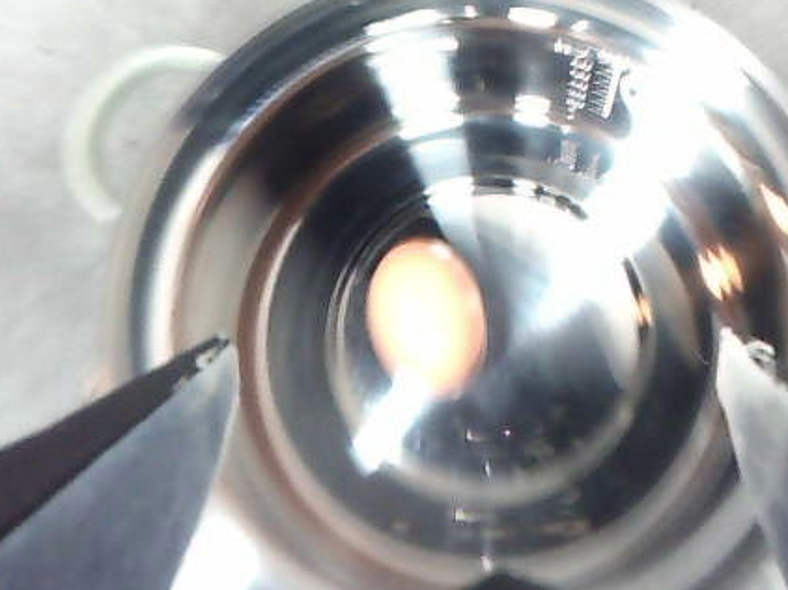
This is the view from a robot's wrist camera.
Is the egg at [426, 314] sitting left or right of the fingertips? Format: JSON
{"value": "left"}
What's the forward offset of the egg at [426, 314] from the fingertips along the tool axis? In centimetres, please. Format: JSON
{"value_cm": 19.6}
